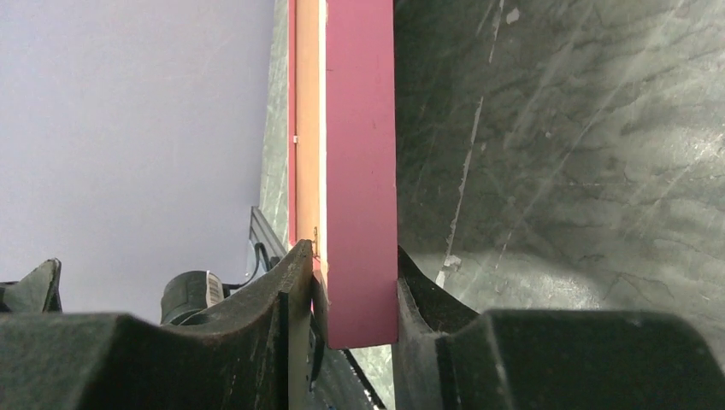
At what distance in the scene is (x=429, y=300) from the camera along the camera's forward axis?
8.8cm

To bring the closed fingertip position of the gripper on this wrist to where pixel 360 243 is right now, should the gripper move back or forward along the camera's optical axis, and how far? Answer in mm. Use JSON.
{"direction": "back", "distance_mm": 44}

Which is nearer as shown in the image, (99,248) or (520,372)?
(520,372)

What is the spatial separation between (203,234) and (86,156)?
21.5cm

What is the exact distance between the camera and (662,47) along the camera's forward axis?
0.383 ft

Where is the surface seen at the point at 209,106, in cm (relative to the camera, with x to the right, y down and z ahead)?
(-26.4, -16.1, 61.1)

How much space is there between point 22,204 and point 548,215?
0.71 metres

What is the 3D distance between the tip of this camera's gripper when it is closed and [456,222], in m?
0.07

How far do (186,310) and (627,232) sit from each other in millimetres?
369

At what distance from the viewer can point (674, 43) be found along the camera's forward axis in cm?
11.4

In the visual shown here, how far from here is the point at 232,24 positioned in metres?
0.59

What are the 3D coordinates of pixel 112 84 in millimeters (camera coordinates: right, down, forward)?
(-383, -178, 548)

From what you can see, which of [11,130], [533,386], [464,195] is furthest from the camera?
[11,130]

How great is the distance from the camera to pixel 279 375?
0.09 m

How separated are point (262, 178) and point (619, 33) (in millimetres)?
584

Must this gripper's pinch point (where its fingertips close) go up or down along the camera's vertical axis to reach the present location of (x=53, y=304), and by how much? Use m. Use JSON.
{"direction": "down", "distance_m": 0.076}

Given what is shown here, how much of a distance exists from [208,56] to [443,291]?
0.62 m

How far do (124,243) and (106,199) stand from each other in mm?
81

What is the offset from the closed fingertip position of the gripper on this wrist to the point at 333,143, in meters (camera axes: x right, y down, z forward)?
(-0.004, -0.035, -0.046)

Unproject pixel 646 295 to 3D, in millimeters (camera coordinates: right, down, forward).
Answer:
(90, 30, 120)

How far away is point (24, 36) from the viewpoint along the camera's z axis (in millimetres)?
494

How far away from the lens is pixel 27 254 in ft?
1.85

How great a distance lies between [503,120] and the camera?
17.4cm

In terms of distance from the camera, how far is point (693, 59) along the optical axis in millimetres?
110

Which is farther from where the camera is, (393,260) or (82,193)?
(82,193)

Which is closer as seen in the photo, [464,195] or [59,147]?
[464,195]

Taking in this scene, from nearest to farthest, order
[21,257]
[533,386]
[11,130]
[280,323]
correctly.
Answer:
[533,386], [280,323], [11,130], [21,257]
